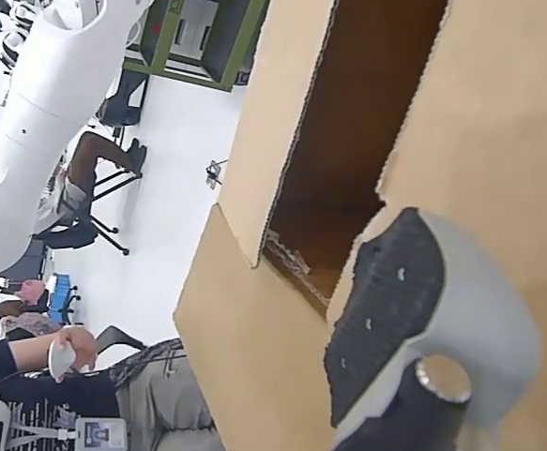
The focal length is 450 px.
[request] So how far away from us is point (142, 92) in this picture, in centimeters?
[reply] Its depth is about 334.8 centimeters.
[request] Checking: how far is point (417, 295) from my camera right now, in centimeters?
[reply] Maybe 8.9 centimeters.
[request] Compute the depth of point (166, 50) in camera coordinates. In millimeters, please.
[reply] Depth: 1748 millimeters.
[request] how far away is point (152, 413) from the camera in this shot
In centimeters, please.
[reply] It's 93.1 centimeters away.
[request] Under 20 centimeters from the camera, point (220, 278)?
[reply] Nope.
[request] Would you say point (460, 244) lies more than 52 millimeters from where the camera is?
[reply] Yep.
